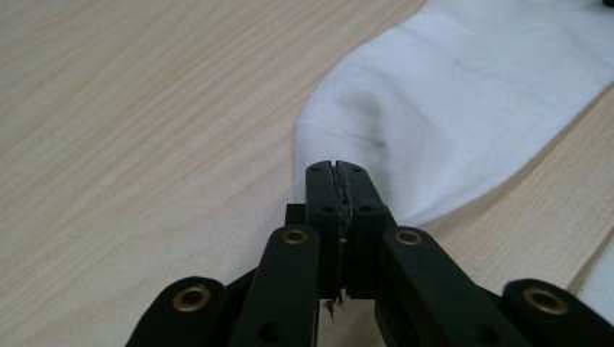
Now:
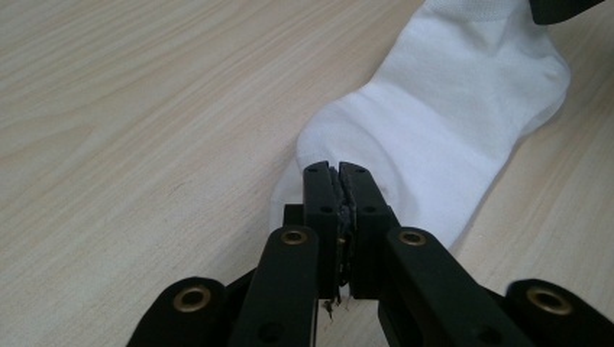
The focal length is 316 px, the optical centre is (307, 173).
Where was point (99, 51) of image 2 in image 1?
[217, 121]
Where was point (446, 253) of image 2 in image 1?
on the gripper
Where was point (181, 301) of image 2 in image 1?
on the gripper
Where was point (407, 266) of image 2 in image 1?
on the gripper
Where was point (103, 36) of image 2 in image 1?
[221, 98]
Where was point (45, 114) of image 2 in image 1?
[160, 227]
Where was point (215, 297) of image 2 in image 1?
on the gripper
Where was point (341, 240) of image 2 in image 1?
on the gripper
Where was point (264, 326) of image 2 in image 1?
on the gripper
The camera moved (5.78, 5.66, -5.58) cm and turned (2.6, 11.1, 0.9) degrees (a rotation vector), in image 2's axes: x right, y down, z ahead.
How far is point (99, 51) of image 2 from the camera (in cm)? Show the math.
In image 1: (217, 121)
Lens distortion: small
With the camera's turn undone = (217, 121) rotated by (-2.6, -11.1, -0.9) degrees = (146, 134)
Shift in y = 134 − 51 = 83 px
Pixels from centre = 134 − 173 = -39 px
Depth = (focal length × move down − pixels from centre × move ahead) / shift = (316 × 5.66 − (-39) × (-5.58)) / 83 = (1788.56 − 217.62) / 83 = 1570.94 / 83 = 18.9 cm
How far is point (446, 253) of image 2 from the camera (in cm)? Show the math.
In image 1: it moves with the camera, so can't triangulate
Depth ≈ 6.4 cm
